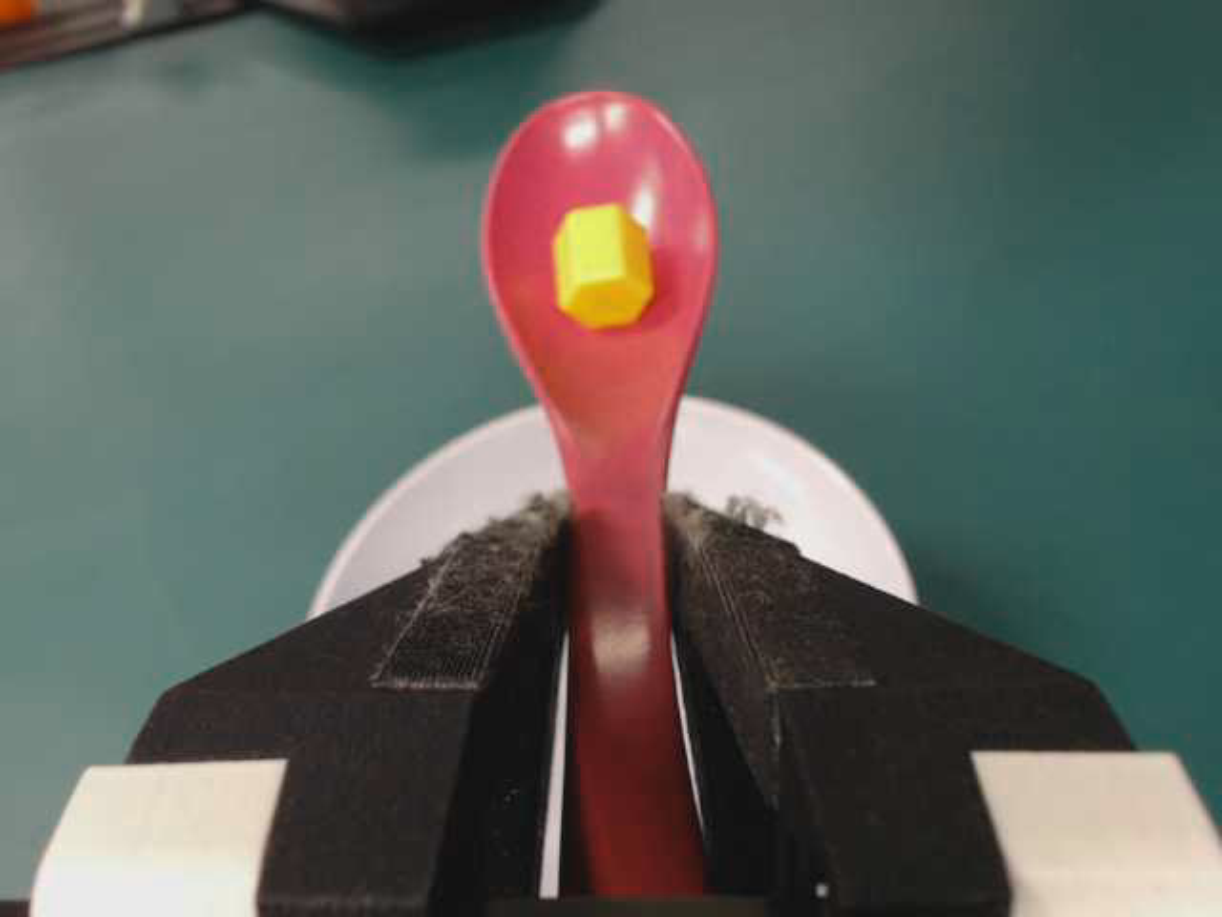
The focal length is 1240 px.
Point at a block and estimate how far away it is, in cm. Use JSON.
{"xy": [606, 264], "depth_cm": 15.3}
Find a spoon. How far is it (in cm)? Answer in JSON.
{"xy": [608, 344], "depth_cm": 15.8}
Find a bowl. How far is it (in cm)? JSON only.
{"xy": [793, 488], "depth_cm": 33.0}
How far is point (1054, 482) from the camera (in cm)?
37.7
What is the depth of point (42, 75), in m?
0.58
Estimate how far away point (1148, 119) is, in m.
0.46
